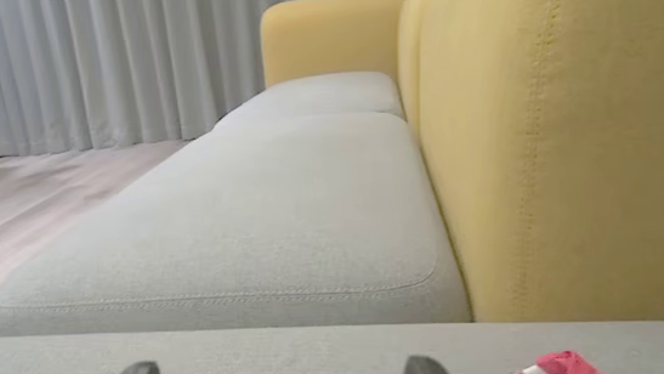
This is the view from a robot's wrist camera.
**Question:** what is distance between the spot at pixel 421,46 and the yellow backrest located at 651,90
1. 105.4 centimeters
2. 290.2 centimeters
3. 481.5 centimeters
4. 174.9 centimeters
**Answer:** 1

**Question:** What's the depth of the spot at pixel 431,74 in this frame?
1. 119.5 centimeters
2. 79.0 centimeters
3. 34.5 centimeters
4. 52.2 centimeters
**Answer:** 1

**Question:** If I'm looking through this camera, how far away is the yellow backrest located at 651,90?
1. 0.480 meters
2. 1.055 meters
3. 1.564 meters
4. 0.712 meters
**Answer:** 1

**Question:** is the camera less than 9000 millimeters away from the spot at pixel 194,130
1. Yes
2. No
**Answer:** 1

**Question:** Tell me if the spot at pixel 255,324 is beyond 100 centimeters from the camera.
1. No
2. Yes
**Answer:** 1

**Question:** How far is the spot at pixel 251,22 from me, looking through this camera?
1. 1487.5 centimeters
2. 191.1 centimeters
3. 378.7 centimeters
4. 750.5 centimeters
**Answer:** 3

